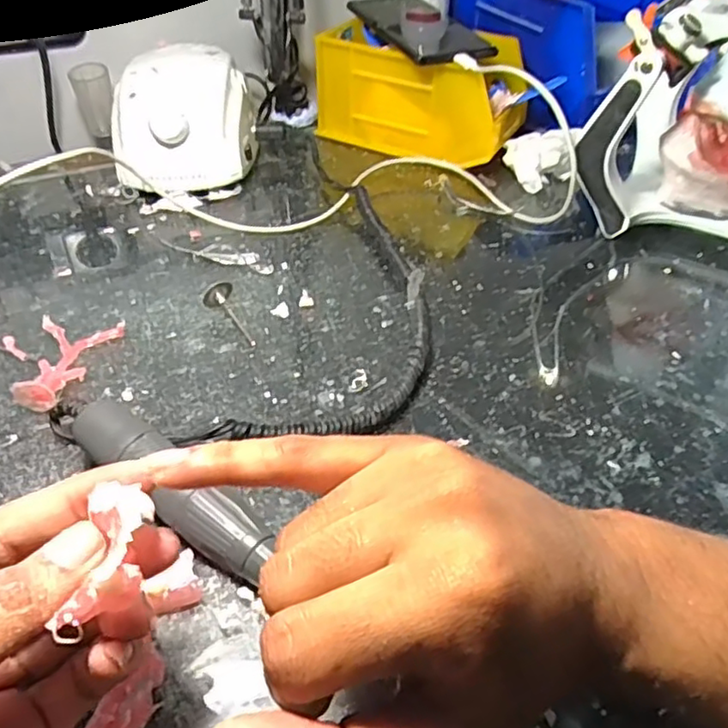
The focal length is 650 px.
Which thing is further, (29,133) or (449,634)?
(29,133)

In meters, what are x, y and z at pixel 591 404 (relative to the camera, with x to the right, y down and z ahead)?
(0.126, 0.023, 0.359)

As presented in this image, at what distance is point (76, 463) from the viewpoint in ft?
1.036

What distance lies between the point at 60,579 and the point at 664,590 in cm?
18.0

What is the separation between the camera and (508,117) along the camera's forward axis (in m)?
0.575

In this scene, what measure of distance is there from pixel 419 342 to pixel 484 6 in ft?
1.463

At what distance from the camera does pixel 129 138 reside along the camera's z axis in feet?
1.620

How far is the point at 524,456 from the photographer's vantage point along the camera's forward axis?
1.084 feet

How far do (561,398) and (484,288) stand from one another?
0.110 m

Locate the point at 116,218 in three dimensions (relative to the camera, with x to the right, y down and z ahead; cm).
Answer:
(-18.7, -11.0, 48.7)

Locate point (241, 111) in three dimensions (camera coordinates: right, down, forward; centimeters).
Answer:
(-9.8, -20.3, 51.9)

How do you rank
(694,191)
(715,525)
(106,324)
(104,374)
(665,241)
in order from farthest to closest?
(665,241)
(694,191)
(106,324)
(104,374)
(715,525)

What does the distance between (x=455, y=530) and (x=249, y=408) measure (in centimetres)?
20.7

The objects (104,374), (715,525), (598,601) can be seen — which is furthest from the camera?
(104,374)

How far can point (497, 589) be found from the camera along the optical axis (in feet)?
0.488

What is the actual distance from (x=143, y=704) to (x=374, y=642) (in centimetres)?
11.8

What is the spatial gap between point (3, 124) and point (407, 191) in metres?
0.351

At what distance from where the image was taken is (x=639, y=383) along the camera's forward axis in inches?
14.80

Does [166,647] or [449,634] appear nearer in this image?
[449,634]

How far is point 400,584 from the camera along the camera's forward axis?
15.3 centimetres

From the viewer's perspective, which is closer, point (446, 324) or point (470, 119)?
point (446, 324)

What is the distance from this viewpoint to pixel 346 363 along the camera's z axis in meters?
0.377

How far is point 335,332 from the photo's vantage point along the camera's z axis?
39.9cm
